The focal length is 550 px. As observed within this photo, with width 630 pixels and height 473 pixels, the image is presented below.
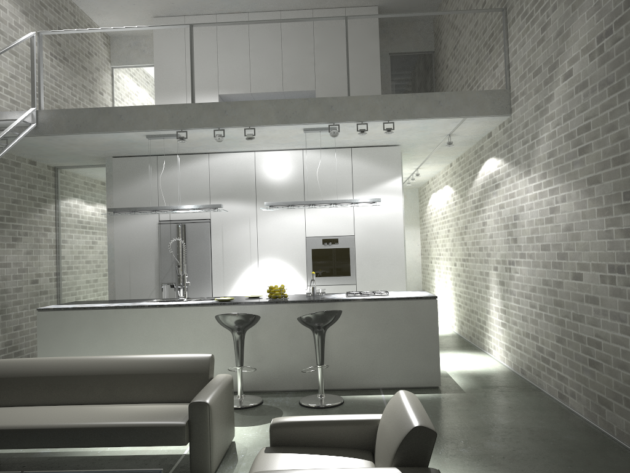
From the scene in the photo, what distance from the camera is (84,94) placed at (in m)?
9.82

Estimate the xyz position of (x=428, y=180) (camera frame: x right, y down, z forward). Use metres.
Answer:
(2.48, -1.23, 11.92)

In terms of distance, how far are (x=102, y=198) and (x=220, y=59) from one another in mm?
3472

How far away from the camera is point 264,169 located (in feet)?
25.9

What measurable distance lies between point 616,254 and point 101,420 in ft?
12.6

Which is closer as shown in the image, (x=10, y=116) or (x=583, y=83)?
(x=583, y=83)

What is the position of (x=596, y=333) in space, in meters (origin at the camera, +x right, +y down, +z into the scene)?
(2.26, 0.78, 4.39)

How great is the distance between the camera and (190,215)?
792cm

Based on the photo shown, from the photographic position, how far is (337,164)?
7.85 meters

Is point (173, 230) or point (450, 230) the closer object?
point (173, 230)

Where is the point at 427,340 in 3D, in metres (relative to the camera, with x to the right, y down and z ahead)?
(1.21, 1.12, 5.85)

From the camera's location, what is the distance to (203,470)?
357cm

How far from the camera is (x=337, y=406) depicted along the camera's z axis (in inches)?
207

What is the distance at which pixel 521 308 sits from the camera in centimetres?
617

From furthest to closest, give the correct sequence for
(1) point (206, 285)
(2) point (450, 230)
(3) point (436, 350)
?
1. (2) point (450, 230)
2. (1) point (206, 285)
3. (3) point (436, 350)

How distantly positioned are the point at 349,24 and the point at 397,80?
1.52 meters

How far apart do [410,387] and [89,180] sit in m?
5.93

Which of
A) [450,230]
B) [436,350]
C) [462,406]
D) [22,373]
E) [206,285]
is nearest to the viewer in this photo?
[22,373]

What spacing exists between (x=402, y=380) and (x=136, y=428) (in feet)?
10.3

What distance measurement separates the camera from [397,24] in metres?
10.8

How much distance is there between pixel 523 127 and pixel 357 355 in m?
3.04

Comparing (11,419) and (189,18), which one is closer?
(11,419)

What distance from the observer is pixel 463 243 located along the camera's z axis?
8.88 metres
